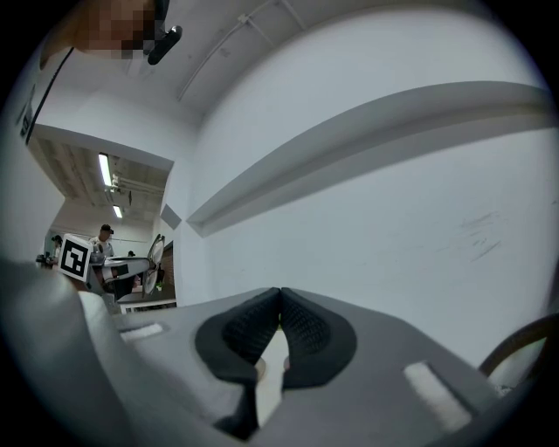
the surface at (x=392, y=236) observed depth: 13.8 inches.
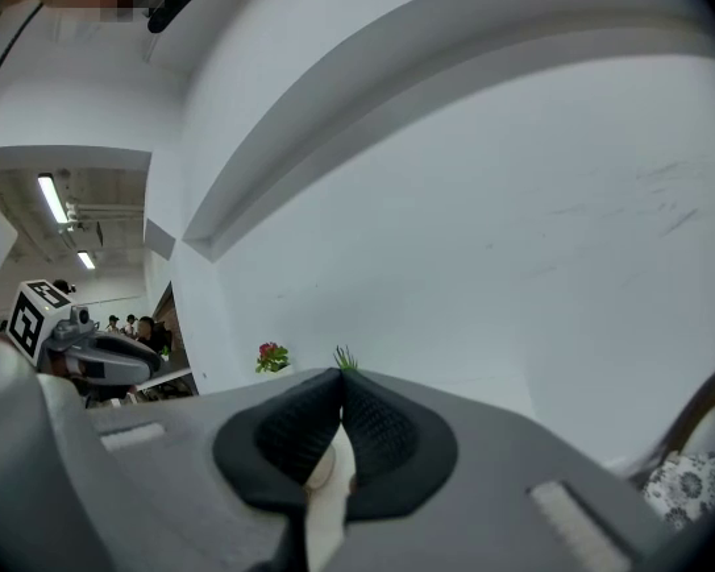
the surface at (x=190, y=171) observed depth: 27.1 inches.
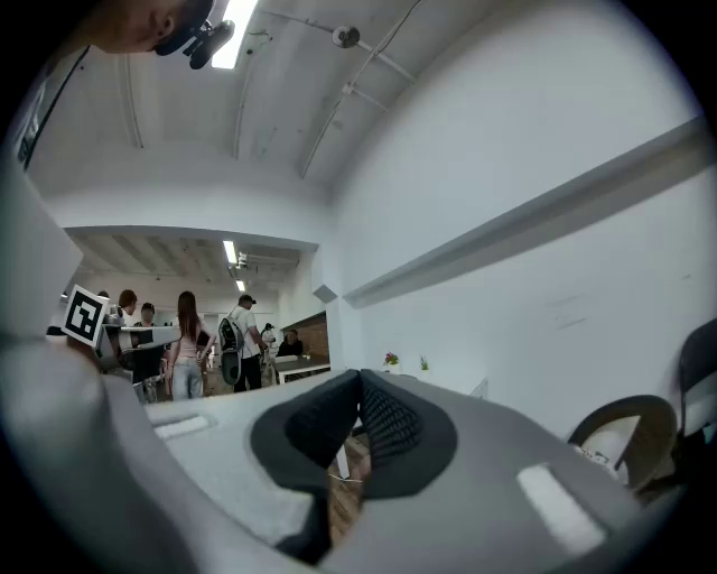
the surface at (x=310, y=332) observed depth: 128.5 inches.
